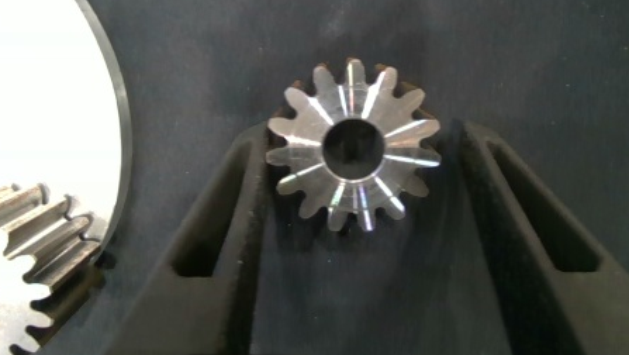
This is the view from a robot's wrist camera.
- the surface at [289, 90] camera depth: 10.6 cm.
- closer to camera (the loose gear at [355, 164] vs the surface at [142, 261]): The loose gear at [355, 164].
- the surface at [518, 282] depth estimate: 8.4 cm.
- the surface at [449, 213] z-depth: 13.7 cm.
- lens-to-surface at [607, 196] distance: 13.4 cm.
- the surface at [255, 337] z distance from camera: 15.0 cm.
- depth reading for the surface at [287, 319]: 14.8 cm.
